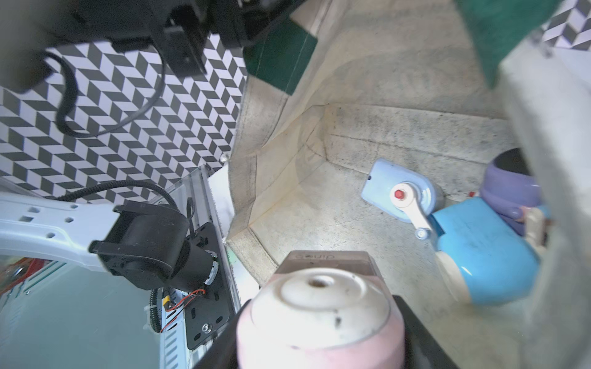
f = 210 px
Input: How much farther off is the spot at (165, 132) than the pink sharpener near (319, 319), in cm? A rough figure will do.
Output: 41 cm.
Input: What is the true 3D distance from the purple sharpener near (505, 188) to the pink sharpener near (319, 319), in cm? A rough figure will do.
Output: 24 cm.
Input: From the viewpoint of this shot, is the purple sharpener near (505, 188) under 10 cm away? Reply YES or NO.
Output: NO.
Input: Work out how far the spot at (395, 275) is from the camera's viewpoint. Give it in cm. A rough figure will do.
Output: 25 cm.
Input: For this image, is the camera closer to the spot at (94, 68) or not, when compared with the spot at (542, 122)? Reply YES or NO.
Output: NO.
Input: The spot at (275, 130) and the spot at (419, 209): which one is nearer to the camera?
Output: The spot at (275, 130).
